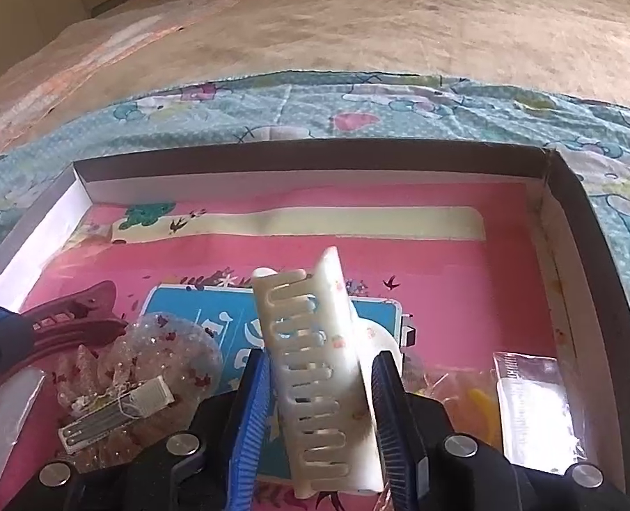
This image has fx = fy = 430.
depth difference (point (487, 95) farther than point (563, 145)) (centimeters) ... 6.0
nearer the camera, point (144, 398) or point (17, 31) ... point (144, 398)
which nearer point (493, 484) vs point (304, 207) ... point (493, 484)
